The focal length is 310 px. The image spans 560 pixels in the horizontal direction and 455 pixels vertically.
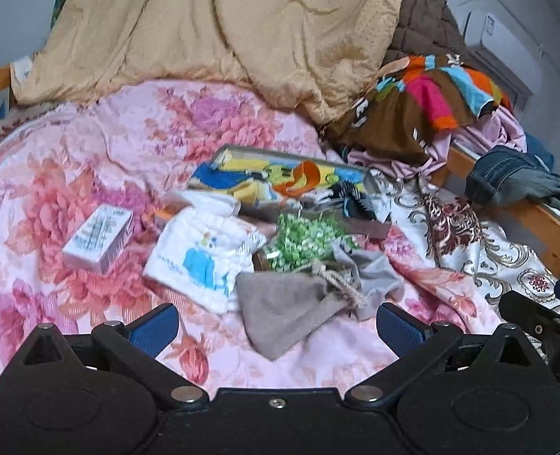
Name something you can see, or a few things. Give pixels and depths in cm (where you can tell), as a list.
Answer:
- shallow box [372,186]
- pink floral bedspread [68,178]: 38.5 cm
- grey drawstring pouch [286,305]: 33.9 cm
- small white carton [97,238]: 32.6 cm

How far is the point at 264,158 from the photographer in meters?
0.720

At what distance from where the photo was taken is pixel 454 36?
34.39 inches

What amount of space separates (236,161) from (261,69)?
13.08 inches

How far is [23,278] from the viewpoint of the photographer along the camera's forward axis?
0.747 ft

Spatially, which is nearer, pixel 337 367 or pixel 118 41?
pixel 337 367

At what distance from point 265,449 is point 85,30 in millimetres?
1186

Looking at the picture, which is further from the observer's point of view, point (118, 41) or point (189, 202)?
point (118, 41)

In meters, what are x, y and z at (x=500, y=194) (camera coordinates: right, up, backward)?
(0.442, 0.067, -0.497)

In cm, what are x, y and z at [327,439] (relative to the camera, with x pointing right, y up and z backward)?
(0.9, -3.9, -4.6)

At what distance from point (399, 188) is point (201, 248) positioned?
0.501 meters

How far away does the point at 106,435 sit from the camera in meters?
0.040

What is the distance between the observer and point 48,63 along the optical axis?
0.580 metres

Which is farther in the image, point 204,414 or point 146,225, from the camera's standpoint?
point 146,225

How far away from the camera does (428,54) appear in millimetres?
789

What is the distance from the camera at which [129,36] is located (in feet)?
2.383

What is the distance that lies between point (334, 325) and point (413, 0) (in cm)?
104.2

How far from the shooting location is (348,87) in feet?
2.746
